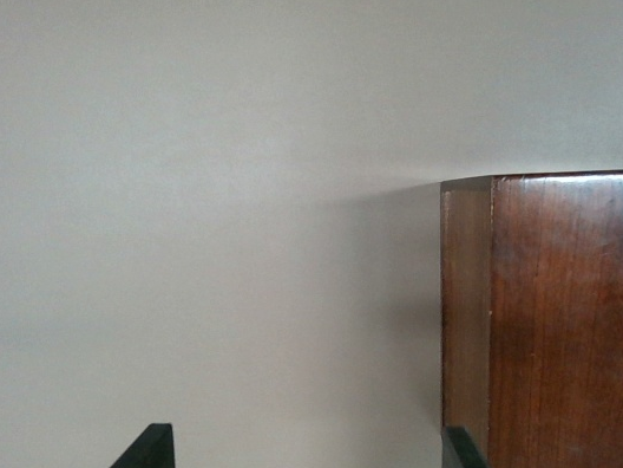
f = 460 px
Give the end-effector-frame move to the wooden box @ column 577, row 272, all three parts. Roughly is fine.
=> right by 0.21 meters, then up by 0.05 meters, then forward by 0.22 meters
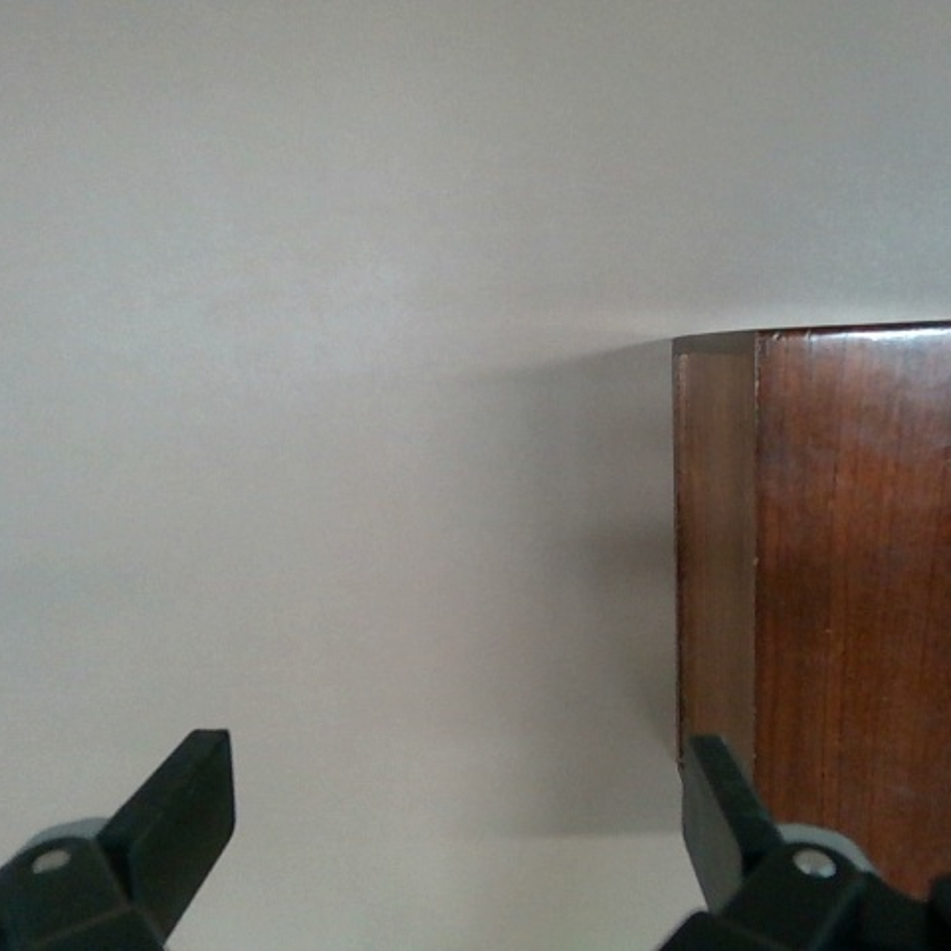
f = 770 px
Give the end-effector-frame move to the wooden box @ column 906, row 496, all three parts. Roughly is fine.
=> right by 0.21 meters, then up by 0.04 meters, then forward by 0.22 meters
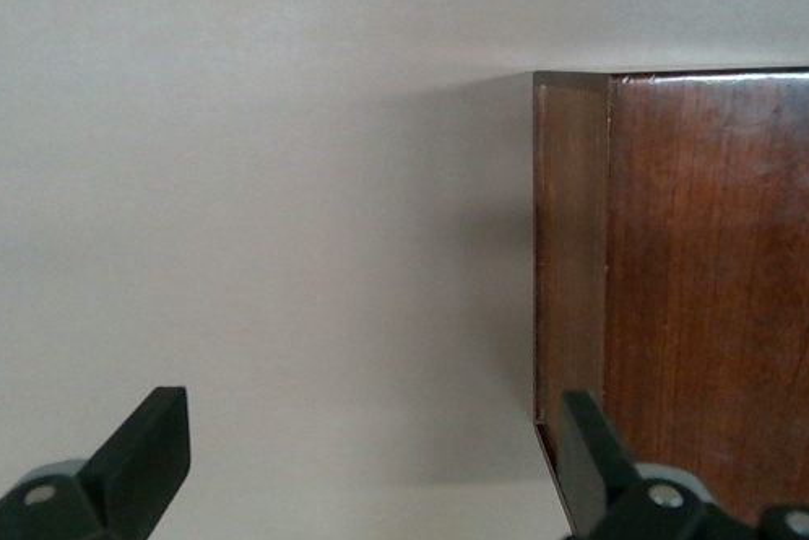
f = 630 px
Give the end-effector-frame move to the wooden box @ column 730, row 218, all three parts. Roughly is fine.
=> right by 0.20 meters, then up by 0.02 meters, then forward by 0.21 meters
